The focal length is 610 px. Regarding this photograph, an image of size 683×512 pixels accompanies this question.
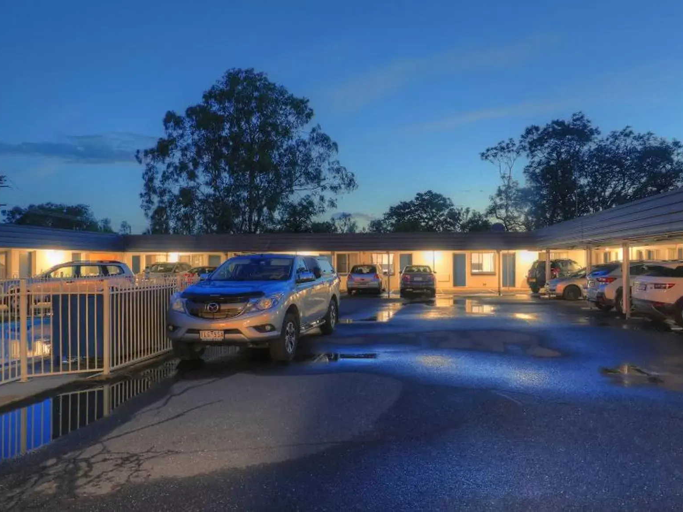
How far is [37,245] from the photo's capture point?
97.3 ft

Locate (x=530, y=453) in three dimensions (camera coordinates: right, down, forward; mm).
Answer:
(1496, 1561, 4688)

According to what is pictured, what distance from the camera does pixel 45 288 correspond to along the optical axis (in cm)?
946

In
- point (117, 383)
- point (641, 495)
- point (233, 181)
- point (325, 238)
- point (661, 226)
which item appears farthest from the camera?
point (233, 181)

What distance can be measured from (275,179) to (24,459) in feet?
142

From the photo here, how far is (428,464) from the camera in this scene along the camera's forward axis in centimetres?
455

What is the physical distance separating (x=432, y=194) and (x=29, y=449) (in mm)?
54653

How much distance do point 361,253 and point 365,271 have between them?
7.65 metres

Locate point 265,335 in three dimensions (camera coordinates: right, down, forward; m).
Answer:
(-1.04, 1.13, 8.87)

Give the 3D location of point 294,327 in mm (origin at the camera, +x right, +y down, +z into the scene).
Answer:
(-705, 1140, 9870)

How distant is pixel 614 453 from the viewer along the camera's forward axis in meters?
4.60

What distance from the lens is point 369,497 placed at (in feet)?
13.0

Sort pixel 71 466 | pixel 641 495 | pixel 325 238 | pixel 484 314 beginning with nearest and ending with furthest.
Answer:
1. pixel 641 495
2. pixel 71 466
3. pixel 484 314
4. pixel 325 238

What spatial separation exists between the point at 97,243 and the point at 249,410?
29885mm

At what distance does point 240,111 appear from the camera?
47.3 metres

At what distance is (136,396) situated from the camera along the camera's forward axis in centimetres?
732

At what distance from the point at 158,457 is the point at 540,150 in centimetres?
4710

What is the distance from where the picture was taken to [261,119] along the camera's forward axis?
47.5 meters

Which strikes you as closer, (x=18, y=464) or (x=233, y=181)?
(x=18, y=464)

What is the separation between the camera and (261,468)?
4651mm

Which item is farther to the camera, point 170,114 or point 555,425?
point 170,114

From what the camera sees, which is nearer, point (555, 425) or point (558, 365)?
point (555, 425)

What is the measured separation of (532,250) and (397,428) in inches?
1099
